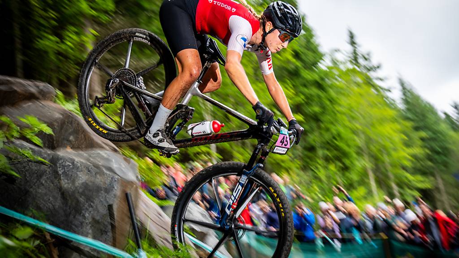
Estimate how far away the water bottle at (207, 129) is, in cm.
363.1
